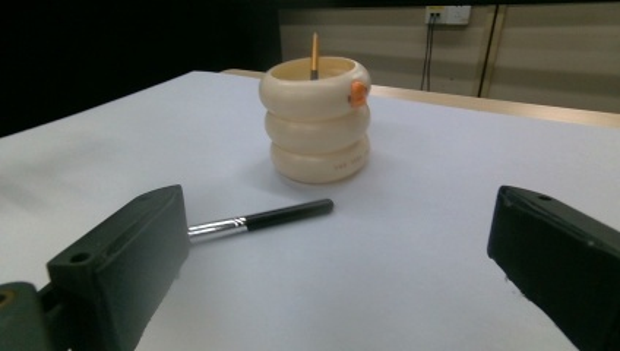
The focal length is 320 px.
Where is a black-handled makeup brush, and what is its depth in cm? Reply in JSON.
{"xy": [259, 220], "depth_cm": 26.1}
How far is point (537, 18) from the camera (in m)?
1.205
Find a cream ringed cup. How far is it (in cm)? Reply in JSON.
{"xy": [318, 122], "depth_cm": 27.2}
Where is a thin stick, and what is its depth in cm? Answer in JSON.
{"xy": [315, 56], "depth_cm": 31.9}
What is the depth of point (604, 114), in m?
0.419
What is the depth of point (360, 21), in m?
1.532
